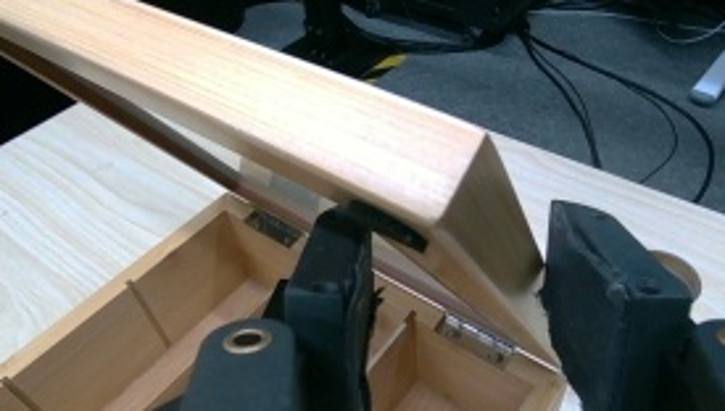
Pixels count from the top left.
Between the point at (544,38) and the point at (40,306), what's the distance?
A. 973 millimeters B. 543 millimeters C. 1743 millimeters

C.

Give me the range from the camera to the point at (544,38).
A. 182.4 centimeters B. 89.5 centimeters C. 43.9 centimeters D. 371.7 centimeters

A.

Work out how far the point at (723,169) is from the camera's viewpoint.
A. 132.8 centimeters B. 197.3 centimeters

A.

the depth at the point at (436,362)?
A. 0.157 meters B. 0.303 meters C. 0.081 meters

B.

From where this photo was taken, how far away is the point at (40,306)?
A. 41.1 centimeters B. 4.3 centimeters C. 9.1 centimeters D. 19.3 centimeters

A.

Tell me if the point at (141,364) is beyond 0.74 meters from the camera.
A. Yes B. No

B.

